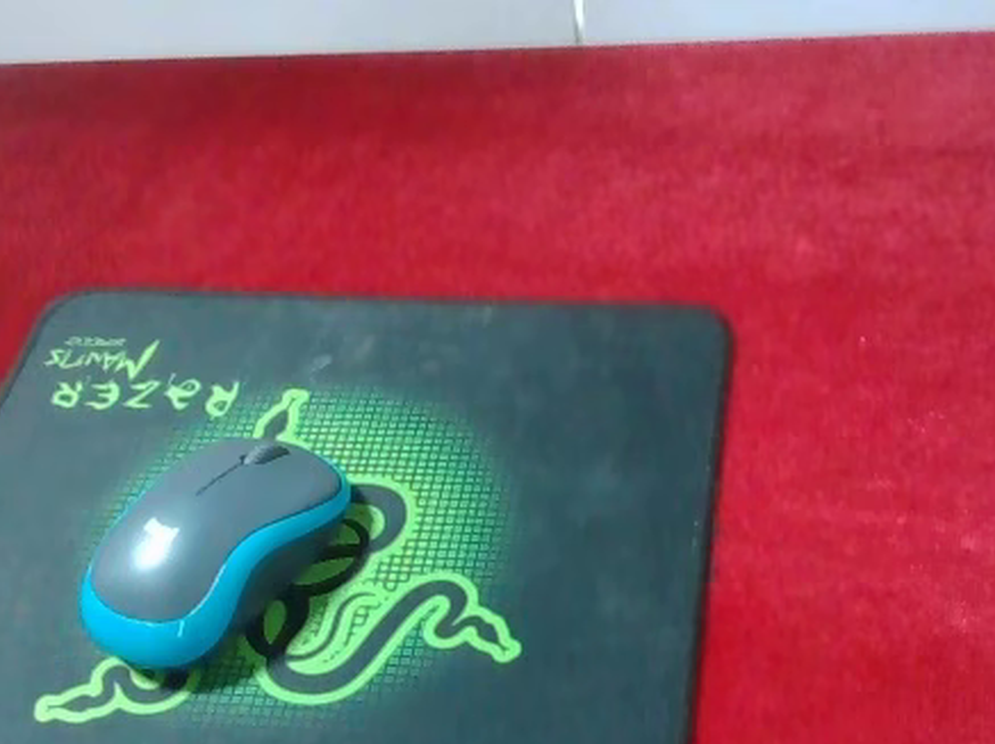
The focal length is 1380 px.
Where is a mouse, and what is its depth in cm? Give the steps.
Location: (212, 549)
Opposite edges: (108, 649), (303, 449)
Span in the image = √((303 − 108)² + (649 − 449)²) = 279 px
Actual span ≈ 8.6 cm
Depth = focal length × actual span / span in the image = 1380 × 8.6 / 279 = 42.5 cm
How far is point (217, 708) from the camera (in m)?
0.420
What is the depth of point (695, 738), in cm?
40.7
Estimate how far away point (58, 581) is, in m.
0.458
